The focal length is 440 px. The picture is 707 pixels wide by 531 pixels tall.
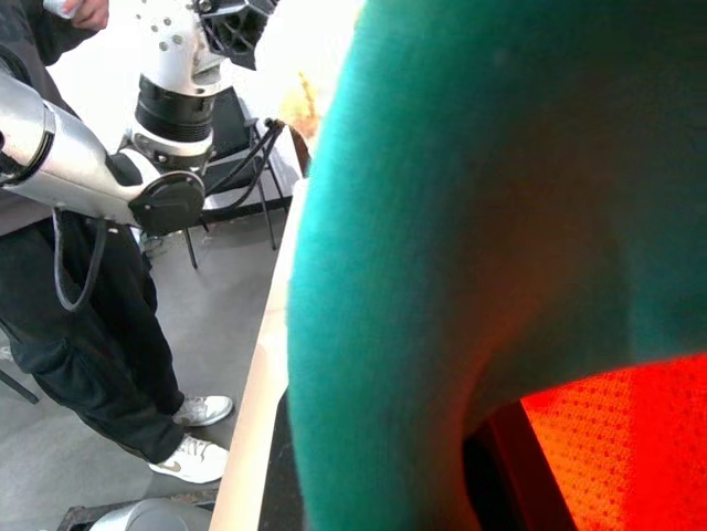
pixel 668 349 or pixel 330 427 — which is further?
pixel 668 349

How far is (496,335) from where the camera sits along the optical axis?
2.40 inches

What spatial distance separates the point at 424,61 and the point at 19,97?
321 mm

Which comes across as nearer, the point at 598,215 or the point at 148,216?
the point at 598,215

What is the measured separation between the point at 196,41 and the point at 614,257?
301 millimetres

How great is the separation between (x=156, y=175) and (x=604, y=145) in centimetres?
33.4

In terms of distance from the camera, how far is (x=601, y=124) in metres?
0.054

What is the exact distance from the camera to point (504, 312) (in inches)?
2.38

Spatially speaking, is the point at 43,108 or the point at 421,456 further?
the point at 43,108

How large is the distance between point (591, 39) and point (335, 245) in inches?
1.46

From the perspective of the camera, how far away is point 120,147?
32.4 centimetres

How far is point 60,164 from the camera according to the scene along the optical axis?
0.288m

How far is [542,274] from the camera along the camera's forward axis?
62 millimetres

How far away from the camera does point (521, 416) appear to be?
0.065 metres

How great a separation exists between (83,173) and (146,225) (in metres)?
0.060

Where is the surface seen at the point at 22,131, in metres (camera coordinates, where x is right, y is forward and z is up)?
(-0.205, 0.271, 0.084)

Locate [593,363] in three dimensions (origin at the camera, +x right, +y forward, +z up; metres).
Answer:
(0.042, 0.074, -0.017)

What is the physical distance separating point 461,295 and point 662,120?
1.35 inches

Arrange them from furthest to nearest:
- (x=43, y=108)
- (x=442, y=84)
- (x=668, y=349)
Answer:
(x=43, y=108) → (x=668, y=349) → (x=442, y=84)

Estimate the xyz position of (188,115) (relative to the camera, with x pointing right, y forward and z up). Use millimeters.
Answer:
(-119, 324, 112)

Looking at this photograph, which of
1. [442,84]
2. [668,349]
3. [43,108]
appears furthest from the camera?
[43,108]

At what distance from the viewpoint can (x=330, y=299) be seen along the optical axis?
0.162 ft

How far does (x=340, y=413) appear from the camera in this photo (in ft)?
0.164
